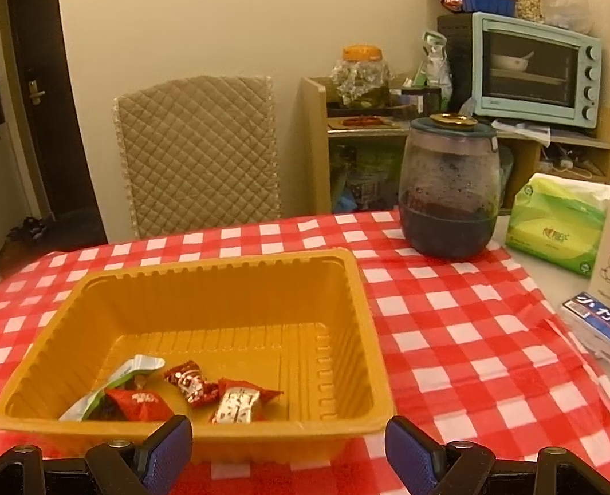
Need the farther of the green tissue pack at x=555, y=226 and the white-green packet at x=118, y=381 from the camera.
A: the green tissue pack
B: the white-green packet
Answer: A: the green tissue pack
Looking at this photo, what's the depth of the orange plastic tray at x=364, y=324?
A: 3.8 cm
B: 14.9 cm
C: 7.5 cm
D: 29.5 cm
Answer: D: 29.5 cm
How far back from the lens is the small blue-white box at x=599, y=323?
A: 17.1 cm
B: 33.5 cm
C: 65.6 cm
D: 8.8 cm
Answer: B: 33.5 cm
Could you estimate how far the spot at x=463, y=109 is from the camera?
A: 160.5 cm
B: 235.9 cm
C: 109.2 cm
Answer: C: 109.2 cm
